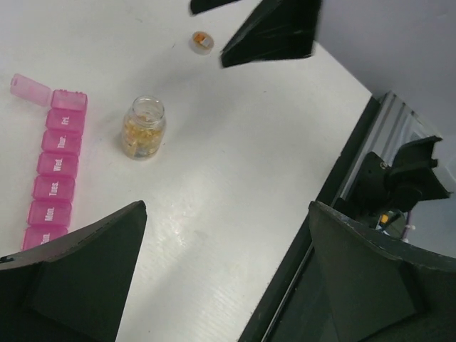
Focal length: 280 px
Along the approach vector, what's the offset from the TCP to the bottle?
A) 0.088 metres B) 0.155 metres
B) 0.155 metres
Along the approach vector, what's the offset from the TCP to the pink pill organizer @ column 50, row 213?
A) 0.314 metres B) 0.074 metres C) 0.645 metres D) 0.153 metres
B) 0.074 metres
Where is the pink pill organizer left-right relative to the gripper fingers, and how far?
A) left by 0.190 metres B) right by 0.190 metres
A) left by 0.190 metres
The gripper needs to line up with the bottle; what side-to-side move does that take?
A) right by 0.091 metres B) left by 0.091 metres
B) left by 0.091 metres
